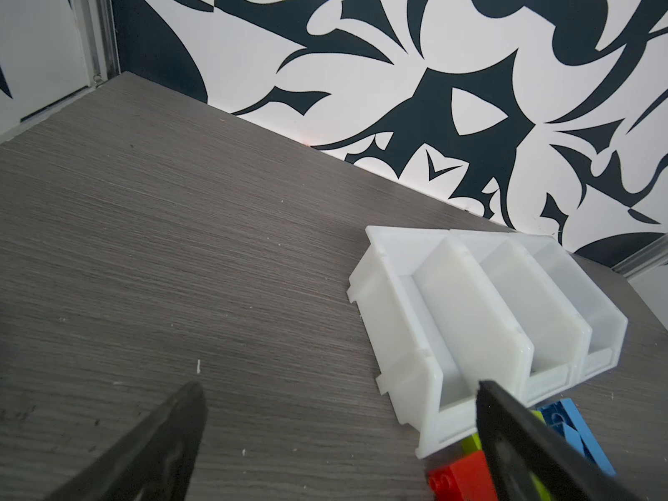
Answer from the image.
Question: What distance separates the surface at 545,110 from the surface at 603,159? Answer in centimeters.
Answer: I get 18.2 centimetres.

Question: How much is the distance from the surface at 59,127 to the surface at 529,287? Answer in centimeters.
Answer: Roughly 59.7 centimetres.

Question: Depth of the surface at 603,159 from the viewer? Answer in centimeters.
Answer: Somewhere near 54.2 centimetres.

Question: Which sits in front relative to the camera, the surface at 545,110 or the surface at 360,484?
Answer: It looks like the surface at 360,484 is nearer.

